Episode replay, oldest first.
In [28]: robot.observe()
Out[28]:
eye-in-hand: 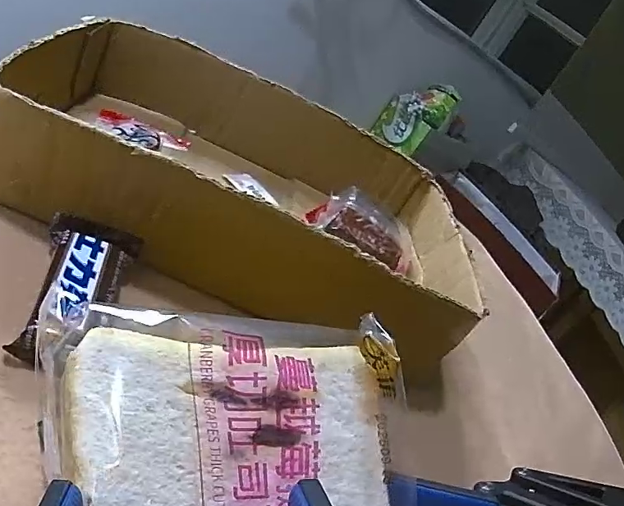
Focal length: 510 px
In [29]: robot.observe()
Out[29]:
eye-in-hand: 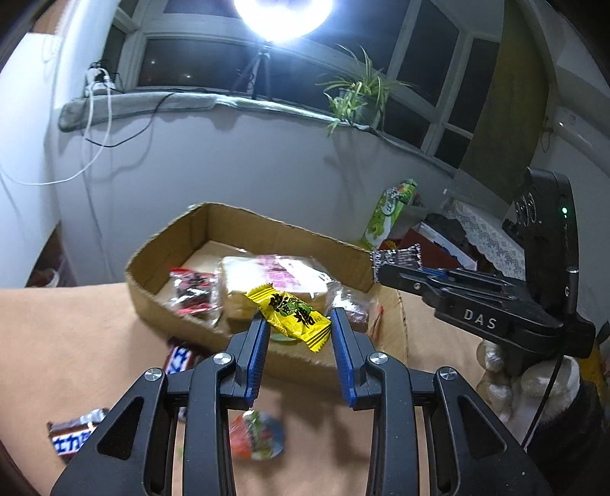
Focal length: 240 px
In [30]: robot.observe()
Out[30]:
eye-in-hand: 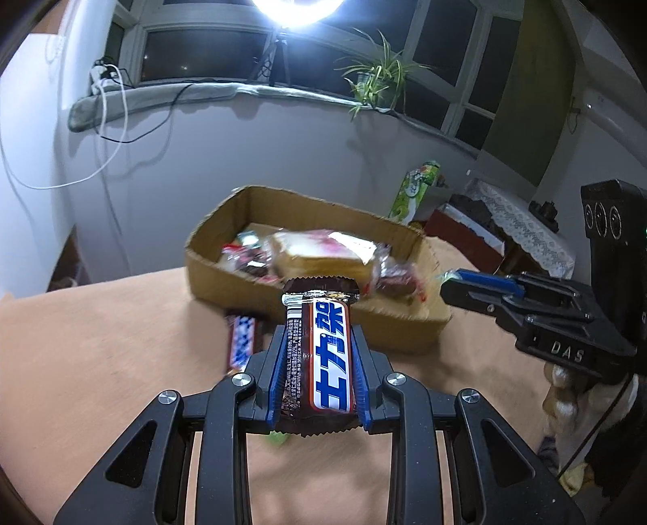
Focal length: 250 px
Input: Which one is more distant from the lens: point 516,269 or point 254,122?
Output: point 516,269
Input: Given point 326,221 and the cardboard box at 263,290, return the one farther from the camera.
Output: point 326,221
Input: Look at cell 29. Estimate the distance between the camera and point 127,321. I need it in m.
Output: about 0.182 metres
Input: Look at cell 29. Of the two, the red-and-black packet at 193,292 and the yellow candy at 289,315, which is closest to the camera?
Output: the yellow candy
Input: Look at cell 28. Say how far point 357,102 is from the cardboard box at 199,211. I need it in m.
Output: about 0.790 metres
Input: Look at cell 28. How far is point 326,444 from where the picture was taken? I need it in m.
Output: about 0.141 metres
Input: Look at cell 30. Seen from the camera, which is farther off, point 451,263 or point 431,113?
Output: point 431,113
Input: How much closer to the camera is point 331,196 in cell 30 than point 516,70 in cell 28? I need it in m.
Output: 1.269 metres
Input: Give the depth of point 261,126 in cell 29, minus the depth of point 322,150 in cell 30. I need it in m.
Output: -0.126 metres
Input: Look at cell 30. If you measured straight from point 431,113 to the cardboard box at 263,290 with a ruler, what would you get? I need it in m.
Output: about 2.097 metres
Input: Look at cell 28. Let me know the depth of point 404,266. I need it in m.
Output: about 0.304 metres
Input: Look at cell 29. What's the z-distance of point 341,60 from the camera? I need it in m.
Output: about 1.072 metres
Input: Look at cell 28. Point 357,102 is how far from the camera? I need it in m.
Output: about 0.930 metres
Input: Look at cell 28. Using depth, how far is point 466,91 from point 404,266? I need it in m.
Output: about 0.885 metres
